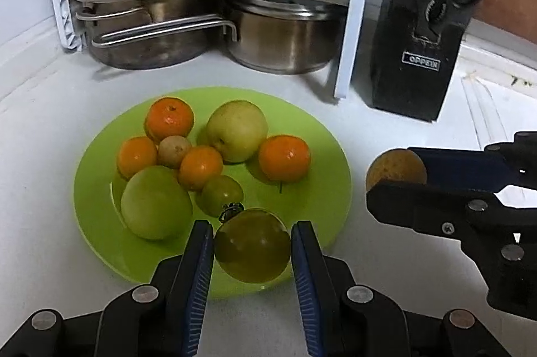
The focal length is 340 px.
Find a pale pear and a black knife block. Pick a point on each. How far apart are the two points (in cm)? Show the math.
Pale pear: at (237, 130), depth ≈ 26.6 cm
Black knife block: at (423, 28), depth ≈ 30.0 cm
Difference in the image plane ≈ 21.3 cm
Depth difference = 30.0 − 26.6 = 3.4 cm
Distance = √(difference in the image plane² + depth difference²) = √(21.3² + 3.4²) = 21.6 cm
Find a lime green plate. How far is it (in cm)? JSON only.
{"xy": [328, 178], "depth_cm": 26.6}
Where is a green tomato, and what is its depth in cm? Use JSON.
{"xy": [252, 251], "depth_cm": 11.5}
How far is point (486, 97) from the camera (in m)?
0.412
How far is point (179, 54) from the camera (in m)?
0.419
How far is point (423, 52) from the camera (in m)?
0.315
